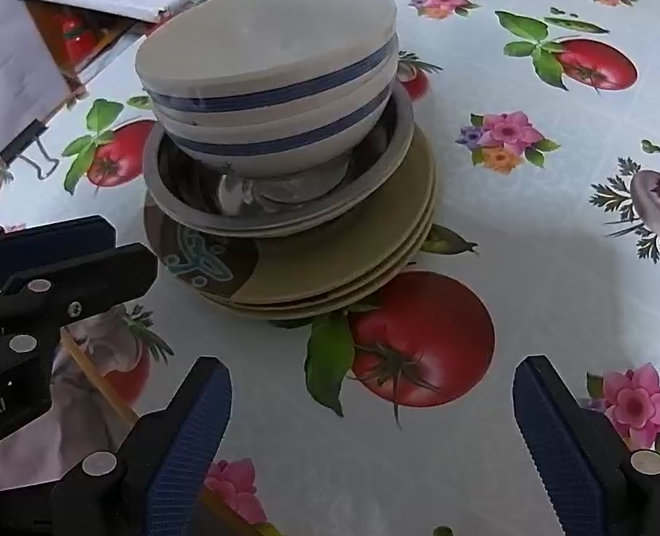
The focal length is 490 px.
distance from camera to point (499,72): 0.308 m
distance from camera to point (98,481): 0.074 m
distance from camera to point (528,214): 0.242 m
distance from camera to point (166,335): 0.240 m
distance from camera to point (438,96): 0.302 m
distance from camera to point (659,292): 0.204 m
